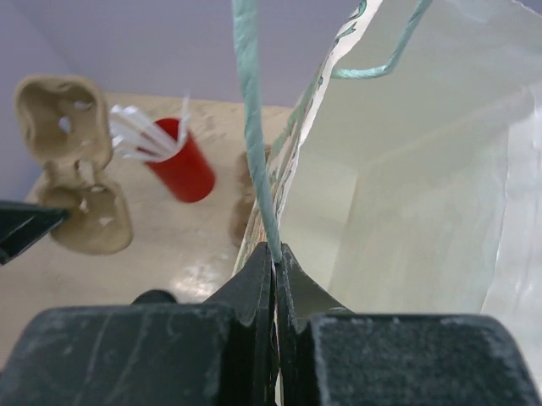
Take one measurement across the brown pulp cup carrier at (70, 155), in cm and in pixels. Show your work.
Actual span ≈ 20.9 cm
Endpoints: (55, 76), (90, 253)
Span in the image = √((90 - 55)² + (253 - 76)²) = 180 px
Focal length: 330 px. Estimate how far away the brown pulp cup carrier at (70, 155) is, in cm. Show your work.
Distance = focal length × actual span / span in the image = 330 × 20.9 / 180 = 38.3 cm
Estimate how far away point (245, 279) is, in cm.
9.6
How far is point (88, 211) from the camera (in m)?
0.428
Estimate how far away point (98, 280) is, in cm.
67.4
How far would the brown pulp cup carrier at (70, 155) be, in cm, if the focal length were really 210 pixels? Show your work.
Distance = focal length × actual span / span in the image = 210 × 20.9 / 180 = 24.4 cm
